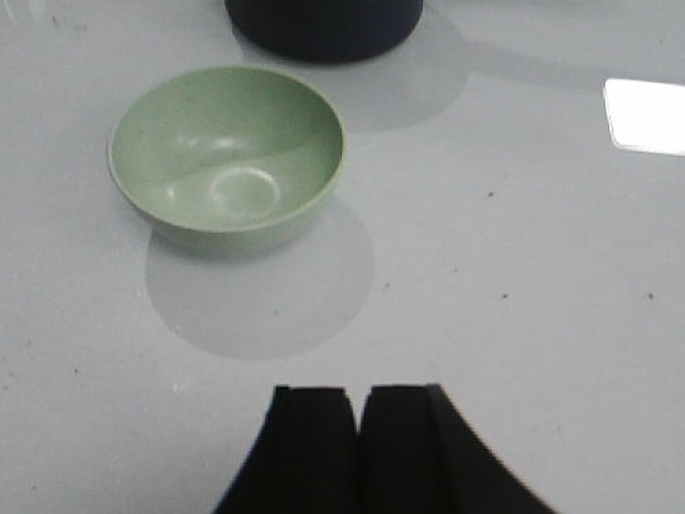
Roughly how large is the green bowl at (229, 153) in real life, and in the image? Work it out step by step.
Actual span ≈ 13.2 cm
Opposite edges: (108, 159), (342, 159)
Span in pixels = 342 − 108 = 234 px
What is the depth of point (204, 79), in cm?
42.5
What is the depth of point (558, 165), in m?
0.462
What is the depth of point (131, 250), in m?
0.402
